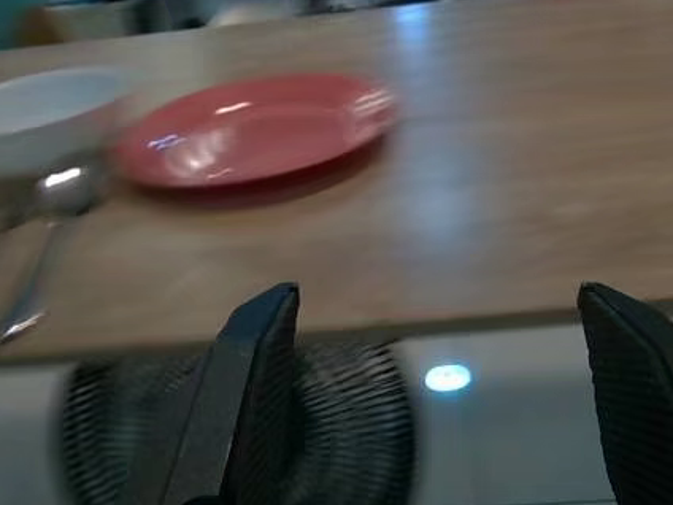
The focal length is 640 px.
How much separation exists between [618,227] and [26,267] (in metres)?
0.303

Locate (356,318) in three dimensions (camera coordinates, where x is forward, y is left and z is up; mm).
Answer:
(277, -9, -28)

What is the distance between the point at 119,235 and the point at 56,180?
0.082m

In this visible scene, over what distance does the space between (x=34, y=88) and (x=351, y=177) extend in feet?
0.972

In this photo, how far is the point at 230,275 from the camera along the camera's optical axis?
31.8cm

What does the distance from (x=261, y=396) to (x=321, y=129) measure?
0.397 meters

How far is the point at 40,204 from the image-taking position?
40.4cm

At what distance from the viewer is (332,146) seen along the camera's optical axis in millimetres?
424

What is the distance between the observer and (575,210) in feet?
1.086

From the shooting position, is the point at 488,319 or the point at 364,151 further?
the point at 364,151

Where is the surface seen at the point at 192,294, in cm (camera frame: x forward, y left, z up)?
(30.7, 6.7, -1.9)

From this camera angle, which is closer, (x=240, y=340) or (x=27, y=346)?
(x=240, y=340)

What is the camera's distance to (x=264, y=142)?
450 mm

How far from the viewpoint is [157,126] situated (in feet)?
1.522

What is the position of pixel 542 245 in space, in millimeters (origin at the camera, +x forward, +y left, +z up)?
(308, -99, 4)

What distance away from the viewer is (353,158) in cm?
41.8

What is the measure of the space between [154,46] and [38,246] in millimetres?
501

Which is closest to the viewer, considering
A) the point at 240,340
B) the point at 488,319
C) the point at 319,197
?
the point at 240,340

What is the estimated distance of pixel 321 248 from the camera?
330 millimetres

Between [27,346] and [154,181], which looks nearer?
[27,346]

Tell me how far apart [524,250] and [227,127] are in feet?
0.844

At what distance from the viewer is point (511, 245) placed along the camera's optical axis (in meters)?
0.311

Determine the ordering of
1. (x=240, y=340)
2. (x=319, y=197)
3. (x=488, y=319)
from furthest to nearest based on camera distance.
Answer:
1. (x=319, y=197)
2. (x=488, y=319)
3. (x=240, y=340)
